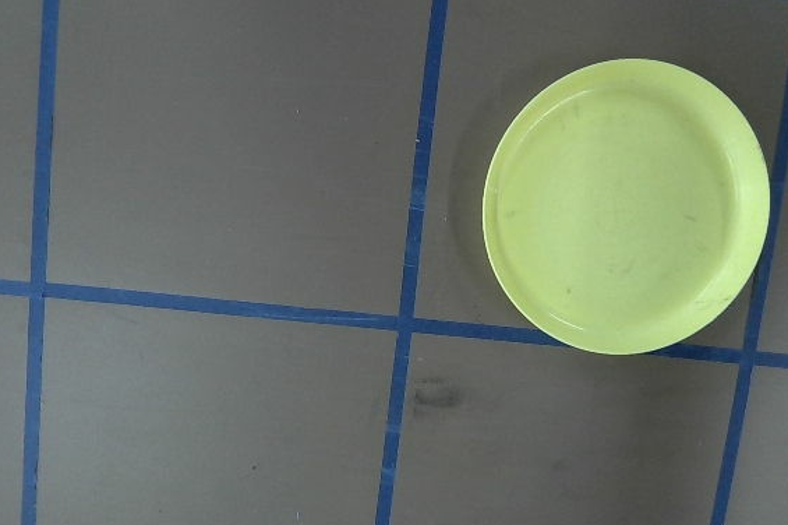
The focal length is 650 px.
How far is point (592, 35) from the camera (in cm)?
41.2
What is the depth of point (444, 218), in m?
0.43
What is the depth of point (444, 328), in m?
0.44
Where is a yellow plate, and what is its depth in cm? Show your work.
Position in the image: (626, 200)
Edge pixels: (521, 311), (731, 101)
Size in the image = sqrt((731 - 521)^2 + (311 - 101)^2) = 297 px
Real size ≈ 18.4 cm
Distance from the camera = focal length * real size / size in the image = 650 * 18.4 / 297 = 40.3 cm
